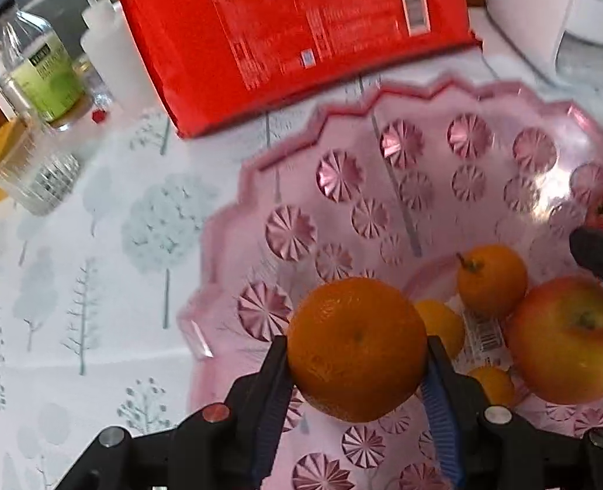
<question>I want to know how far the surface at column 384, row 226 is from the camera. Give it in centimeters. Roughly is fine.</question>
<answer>Roughly 21 cm</answer>
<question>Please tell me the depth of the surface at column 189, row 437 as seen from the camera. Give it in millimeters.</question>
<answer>Roughly 67 mm</answer>
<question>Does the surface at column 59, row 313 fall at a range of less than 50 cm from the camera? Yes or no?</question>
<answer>Yes</answer>
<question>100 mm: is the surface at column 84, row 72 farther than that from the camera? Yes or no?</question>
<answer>Yes</answer>
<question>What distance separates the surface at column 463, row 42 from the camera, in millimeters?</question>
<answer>Roughly 274 mm</answer>
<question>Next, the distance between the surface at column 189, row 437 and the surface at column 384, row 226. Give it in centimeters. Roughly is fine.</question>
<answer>Roughly 17 cm</answer>
